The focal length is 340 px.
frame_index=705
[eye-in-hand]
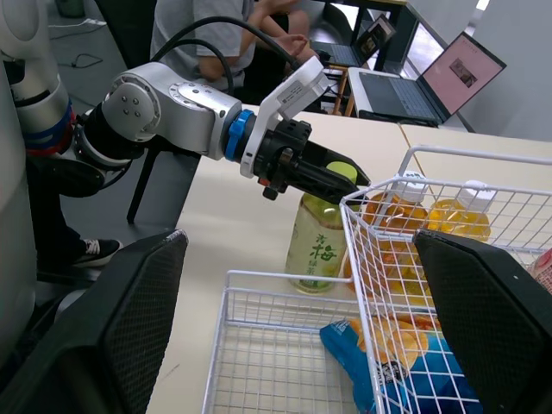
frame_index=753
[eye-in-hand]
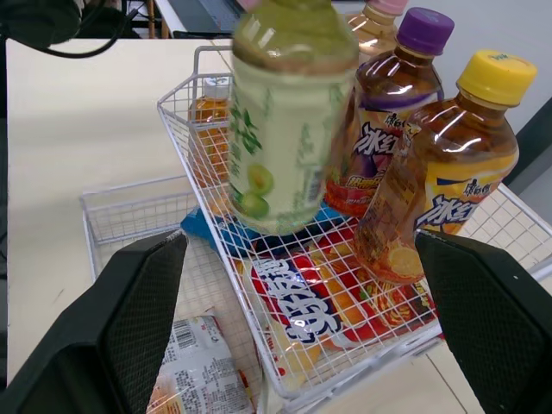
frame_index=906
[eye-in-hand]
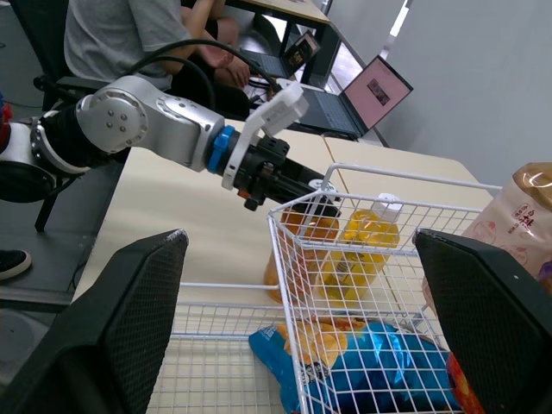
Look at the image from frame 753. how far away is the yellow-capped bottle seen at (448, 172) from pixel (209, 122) It's about 24 cm.
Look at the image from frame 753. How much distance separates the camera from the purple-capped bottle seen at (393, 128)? Depth: 24 cm.
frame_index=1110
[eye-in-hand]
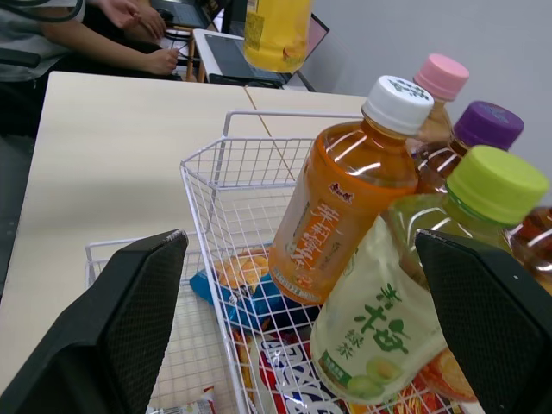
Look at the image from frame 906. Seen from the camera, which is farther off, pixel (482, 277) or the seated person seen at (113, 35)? That's the seated person seen at (113, 35).
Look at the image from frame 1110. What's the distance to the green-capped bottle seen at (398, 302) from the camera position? Looks like 15 cm.
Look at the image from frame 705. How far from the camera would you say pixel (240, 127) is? 31 cm, roughly.
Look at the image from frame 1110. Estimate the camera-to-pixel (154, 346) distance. Pixel (154, 346) sits about 8 cm away.
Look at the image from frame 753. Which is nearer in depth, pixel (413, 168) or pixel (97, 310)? It looks like pixel (97, 310) is nearer.
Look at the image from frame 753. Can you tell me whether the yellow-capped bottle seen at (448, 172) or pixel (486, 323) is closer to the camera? Pixel (486, 323) is closest.
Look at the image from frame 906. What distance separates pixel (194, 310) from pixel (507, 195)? Estimated: 32 cm.
